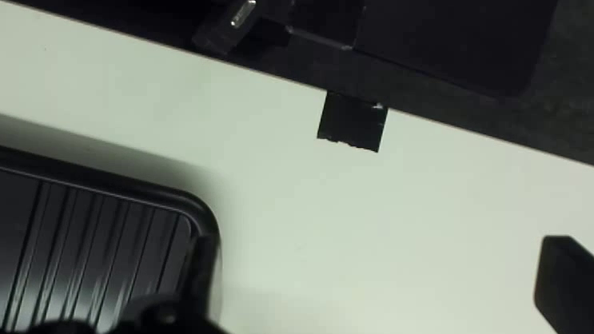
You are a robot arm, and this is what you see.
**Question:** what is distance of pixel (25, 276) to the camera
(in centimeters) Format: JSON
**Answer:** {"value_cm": 38.3}

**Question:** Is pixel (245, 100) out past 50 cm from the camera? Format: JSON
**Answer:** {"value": false}

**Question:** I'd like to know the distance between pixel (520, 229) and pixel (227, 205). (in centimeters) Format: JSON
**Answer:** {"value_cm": 23.7}

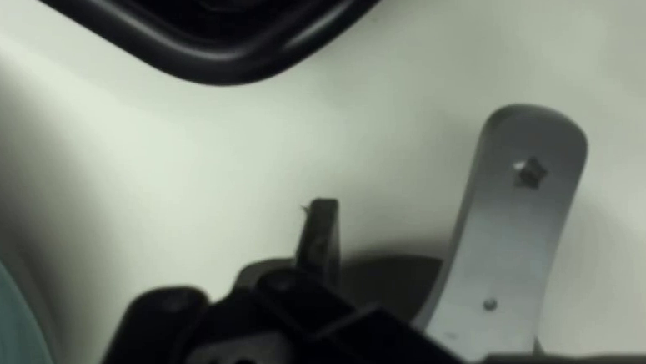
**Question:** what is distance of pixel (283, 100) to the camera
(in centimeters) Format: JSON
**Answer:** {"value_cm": 20.0}

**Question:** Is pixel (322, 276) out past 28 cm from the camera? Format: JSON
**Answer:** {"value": false}

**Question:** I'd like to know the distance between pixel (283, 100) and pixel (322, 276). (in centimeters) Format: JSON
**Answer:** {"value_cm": 8.8}

